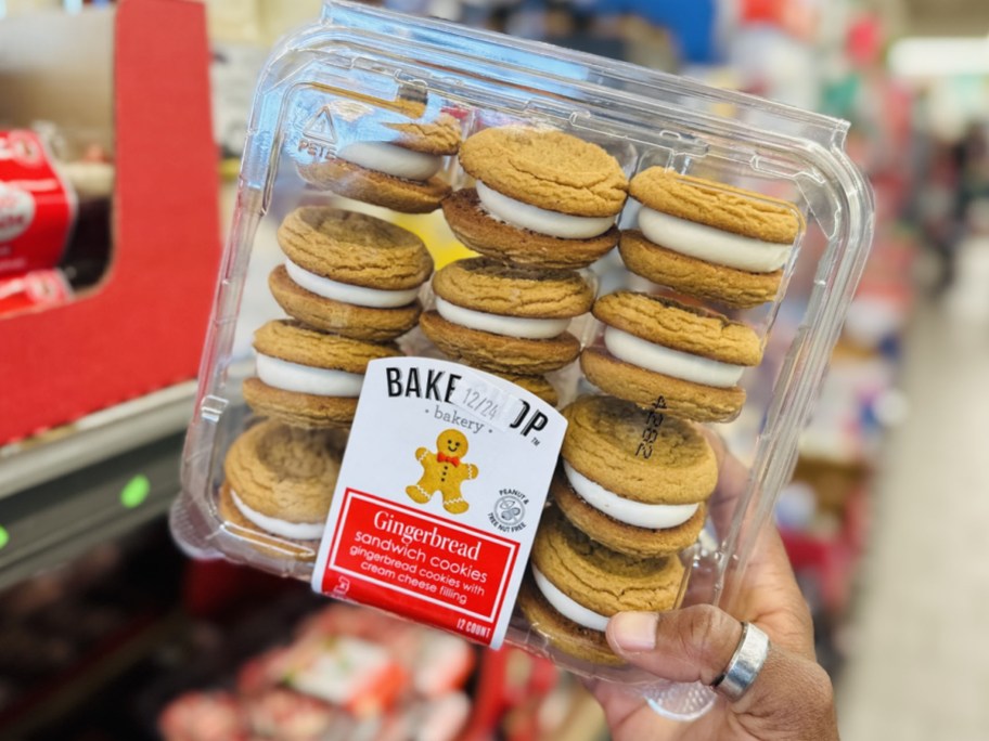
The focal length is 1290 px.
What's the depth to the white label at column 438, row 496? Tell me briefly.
That's 38.0 cm.
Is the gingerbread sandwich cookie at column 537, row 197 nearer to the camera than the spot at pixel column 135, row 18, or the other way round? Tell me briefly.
That would be the gingerbread sandwich cookie at column 537, row 197.
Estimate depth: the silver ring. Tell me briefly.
Roughly 36.8 cm from the viewpoint.
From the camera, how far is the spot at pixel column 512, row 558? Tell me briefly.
38.0 cm.
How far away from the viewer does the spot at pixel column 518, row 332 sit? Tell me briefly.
Its depth is about 37.4 cm.
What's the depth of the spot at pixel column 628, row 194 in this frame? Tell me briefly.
Estimated at 37.4 cm.
